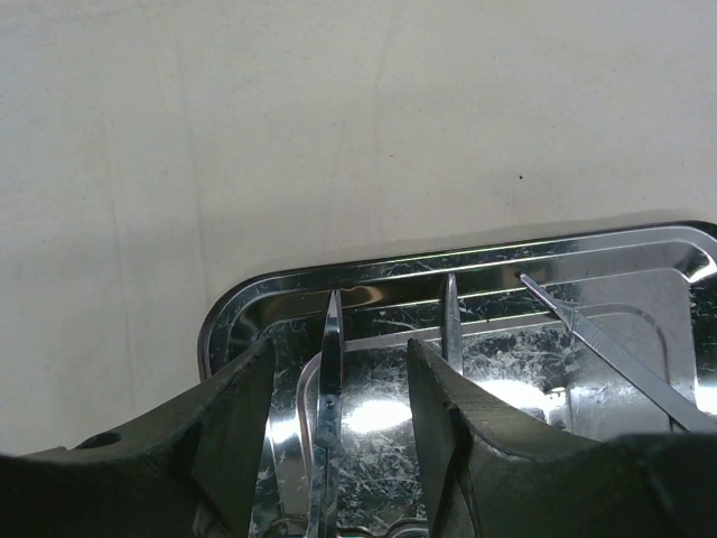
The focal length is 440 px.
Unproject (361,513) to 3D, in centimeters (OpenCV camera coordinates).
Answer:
(-0.2, 10.7, 19.2)

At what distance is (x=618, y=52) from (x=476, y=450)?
20.4 cm

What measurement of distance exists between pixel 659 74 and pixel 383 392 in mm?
189

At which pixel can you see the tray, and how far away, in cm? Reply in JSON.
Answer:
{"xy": [281, 294], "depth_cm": 18.5}

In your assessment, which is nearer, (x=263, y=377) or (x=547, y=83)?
(x=263, y=377)

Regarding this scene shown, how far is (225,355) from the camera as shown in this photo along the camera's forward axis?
0.602ft

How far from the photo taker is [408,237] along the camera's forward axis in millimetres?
190

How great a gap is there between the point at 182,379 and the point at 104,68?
0.439 ft

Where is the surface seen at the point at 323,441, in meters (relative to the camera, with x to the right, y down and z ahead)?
(-0.019, 0.073, 0.189)

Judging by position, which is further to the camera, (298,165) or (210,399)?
(298,165)

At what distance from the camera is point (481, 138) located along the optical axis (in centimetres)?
19.0

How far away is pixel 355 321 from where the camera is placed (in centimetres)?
19.0

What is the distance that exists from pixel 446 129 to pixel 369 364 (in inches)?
4.24

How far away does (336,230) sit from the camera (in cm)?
18.8

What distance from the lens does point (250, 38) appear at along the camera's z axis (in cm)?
18.2

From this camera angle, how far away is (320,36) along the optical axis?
18.4 centimetres

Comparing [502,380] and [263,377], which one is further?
[502,380]

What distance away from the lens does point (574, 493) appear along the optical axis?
42 mm
